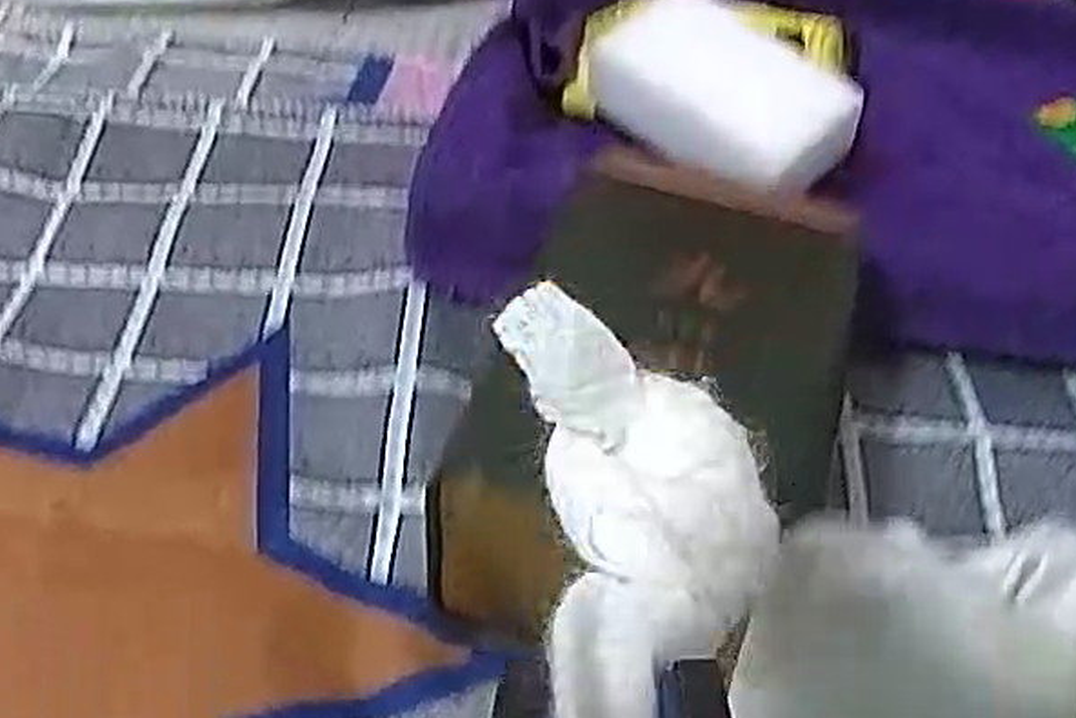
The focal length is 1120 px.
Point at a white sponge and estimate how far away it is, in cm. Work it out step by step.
Location: (733, 86)
Edges: (613, 28), (835, 166)
Apparent size = √((835 - 613)² + (166 - 28)²) = 261 px
Actual size ≈ 8.6 cm
Distance from the camera = focal length × actual size / apparent size = 1120 × 8.6 / 261 = 36.9 cm
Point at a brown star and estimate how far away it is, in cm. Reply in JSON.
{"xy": [97, 622], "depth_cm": 24.7}
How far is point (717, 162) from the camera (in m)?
0.342
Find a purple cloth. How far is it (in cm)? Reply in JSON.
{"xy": [987, 168], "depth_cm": 41.7}
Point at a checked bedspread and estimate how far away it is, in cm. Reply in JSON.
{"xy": [24, 240], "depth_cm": 33.0}
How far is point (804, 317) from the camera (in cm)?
25.9
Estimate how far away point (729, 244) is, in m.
0.273
